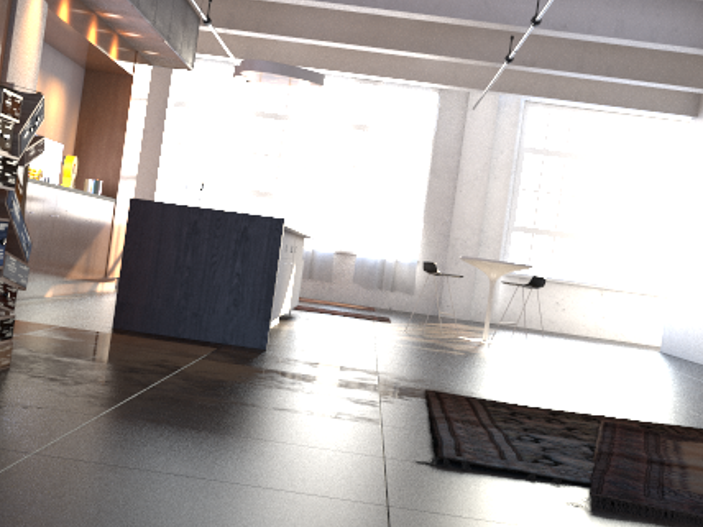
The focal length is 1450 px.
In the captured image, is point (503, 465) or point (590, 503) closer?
point (590, 503)

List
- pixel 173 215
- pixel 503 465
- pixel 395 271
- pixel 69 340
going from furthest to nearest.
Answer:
pixel 395 271 → pixel 173 215 → pixel 69 340 → pixel 503 465

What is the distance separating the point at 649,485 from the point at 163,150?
1674cm

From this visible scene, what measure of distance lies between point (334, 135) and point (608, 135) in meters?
4.57

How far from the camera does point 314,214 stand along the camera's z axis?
79.1 ft

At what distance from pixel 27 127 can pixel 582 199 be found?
18.8m

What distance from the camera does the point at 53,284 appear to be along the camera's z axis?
1367 centimetres

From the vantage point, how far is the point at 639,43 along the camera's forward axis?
15853mm

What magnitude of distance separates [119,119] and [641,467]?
1087 centimetres

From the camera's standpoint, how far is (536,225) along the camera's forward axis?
2450 centimetres

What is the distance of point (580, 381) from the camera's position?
39.2 feet

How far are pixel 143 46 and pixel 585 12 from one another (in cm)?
477

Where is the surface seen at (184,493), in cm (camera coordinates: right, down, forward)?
(-48, 66, 415)

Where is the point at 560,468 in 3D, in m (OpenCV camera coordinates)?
(0.82, 0.81, 5.80)

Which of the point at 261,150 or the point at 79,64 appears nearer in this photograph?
the point at 79,64

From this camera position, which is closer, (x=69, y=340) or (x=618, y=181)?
(x=69, y=340)

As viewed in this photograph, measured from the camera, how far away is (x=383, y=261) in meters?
24.1

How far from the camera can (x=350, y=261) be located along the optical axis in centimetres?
2425

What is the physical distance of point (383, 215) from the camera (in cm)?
2415

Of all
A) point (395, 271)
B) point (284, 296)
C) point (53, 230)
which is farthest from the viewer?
point (395, 271)

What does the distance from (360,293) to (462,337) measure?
720 centimetres

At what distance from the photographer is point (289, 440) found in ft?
18.5

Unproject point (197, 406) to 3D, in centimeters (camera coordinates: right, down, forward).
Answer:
(-67, 62, 636)
